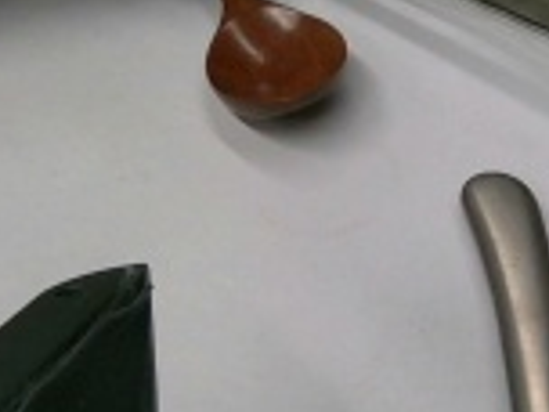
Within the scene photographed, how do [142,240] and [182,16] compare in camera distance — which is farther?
[182,16]

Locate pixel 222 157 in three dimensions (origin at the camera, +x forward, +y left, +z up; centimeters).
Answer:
(23.2, 1.4, 1.4)

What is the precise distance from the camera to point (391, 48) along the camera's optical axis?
0.837 ft

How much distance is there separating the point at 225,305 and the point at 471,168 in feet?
0.24

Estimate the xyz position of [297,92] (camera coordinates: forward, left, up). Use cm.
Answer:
(22.4, -0.7, 3.2)

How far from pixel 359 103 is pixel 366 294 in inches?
2.94

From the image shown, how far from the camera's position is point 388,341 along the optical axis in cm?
17.3

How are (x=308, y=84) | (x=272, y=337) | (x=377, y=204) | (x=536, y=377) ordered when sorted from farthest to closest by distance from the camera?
1. (x=308, y=84)
2. (x=377, y=204)
3. (x=272, y=337)
4. (x=536, y=377)

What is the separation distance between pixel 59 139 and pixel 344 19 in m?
0.10

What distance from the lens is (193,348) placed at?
0.602 ft

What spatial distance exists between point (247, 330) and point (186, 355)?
0.049 feet

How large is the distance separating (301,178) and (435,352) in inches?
2.74

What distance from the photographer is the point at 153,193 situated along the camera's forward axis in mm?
227

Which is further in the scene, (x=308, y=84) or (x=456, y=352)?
(x=308, y=84)

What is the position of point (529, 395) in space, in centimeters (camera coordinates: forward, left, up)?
(15.3, -5.2, -3.9)

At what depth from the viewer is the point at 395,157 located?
217mm

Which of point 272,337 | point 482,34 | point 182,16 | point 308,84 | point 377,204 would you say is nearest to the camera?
point 272,337

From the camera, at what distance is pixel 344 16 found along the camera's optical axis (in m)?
0.28

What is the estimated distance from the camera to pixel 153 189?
228 millimetres

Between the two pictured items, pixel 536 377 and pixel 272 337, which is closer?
pixel 536 377

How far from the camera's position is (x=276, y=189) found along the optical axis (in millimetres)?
217

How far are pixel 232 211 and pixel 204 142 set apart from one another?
0.108 feet

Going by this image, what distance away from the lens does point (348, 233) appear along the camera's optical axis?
199mm
